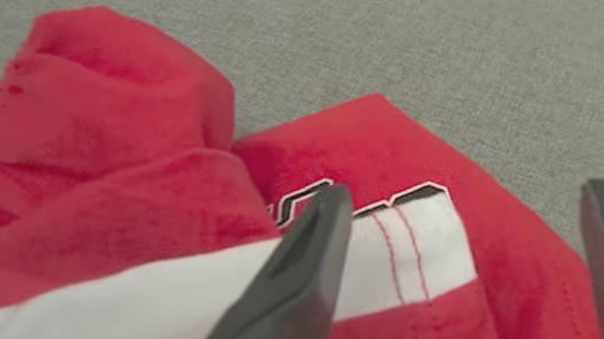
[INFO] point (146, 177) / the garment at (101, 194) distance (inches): 0.4
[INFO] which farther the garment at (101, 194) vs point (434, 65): point (434, 65)
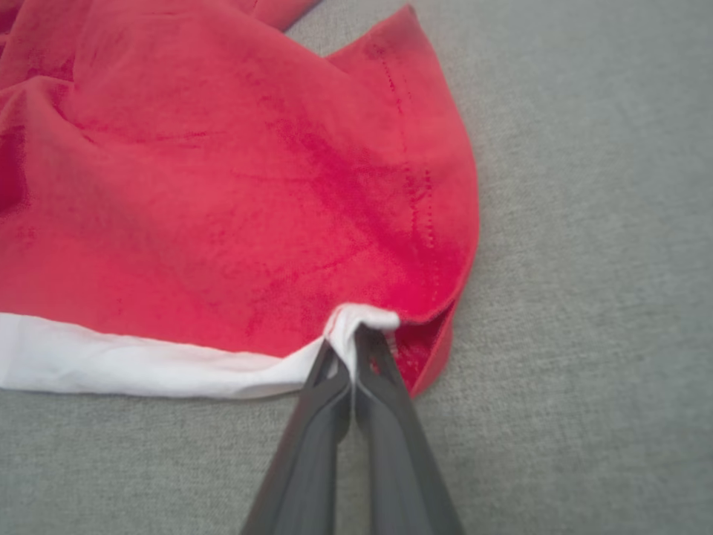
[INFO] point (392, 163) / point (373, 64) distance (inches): 1.8
